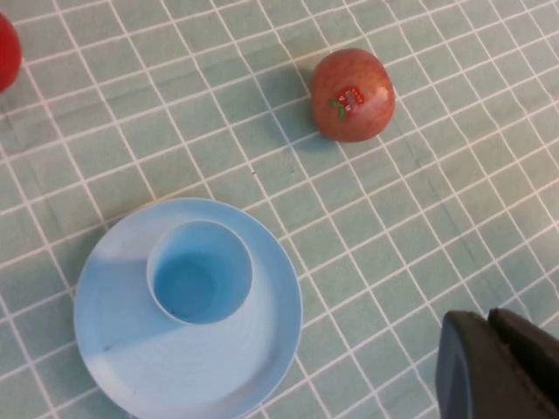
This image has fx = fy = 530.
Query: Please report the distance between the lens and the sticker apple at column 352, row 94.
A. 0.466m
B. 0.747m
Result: A.
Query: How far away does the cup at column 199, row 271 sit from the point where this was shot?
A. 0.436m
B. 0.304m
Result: A.
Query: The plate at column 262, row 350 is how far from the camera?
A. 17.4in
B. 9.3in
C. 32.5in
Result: A.
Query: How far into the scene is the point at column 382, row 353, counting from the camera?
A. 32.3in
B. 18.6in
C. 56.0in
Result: B.
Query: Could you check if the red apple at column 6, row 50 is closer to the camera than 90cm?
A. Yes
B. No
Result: A.
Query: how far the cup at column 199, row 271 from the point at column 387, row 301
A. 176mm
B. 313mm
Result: A.
